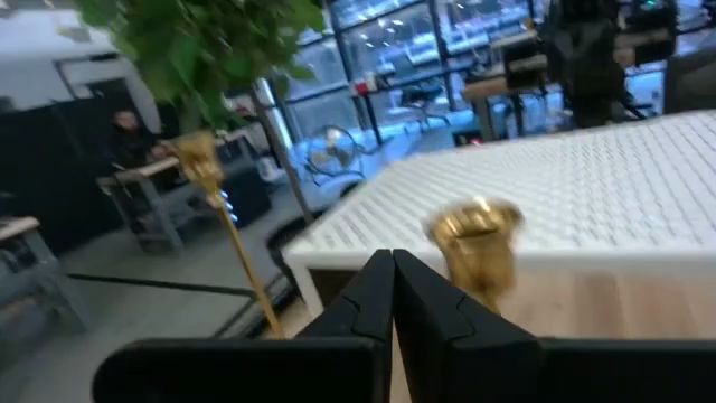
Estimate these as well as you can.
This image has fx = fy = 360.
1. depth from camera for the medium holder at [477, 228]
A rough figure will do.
13 cm
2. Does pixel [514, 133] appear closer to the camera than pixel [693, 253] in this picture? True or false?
False
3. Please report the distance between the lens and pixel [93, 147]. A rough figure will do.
330 cm
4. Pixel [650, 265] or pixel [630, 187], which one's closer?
Pixel [650, 265]
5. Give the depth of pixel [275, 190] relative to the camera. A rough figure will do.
445 cm
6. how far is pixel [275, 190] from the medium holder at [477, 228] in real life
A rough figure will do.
446 cm
